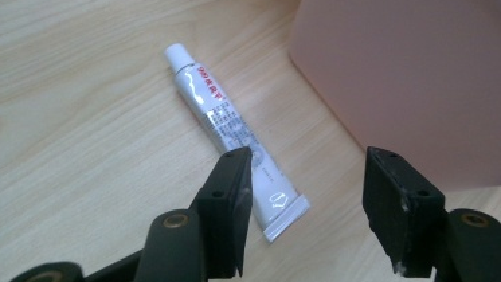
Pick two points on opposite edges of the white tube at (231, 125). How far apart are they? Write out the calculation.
Physical size ~ 11.9 cm
Edge pixels: (188, 53), (289, 223)
Size in the image = sqrt((289 - 188)**2 + (223 - 53)**2) = 198 px
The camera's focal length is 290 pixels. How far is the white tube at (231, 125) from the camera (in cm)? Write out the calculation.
Depth = focal length * physical size / size in the image = 290 * 11.9 / 198 = 17.4 cm
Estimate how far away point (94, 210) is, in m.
0.16
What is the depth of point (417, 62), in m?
0.12
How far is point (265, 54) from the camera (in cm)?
20.6
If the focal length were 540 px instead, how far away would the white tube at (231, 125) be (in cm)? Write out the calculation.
Depth = focal length * physical size / size in the image = 540 * 11.9 / 198 = 32.5 cm
